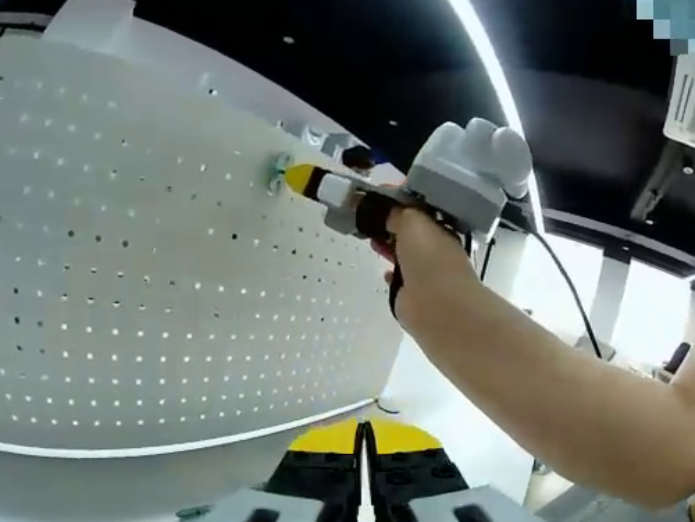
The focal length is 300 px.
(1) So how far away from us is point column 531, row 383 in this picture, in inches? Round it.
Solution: 5 in
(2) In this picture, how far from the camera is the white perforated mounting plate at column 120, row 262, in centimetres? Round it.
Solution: 19 cm
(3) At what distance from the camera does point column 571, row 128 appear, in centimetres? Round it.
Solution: 206 cm
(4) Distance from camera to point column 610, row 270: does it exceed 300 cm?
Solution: yes
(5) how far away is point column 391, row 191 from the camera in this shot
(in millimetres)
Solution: 187 mm
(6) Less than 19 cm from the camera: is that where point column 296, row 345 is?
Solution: no
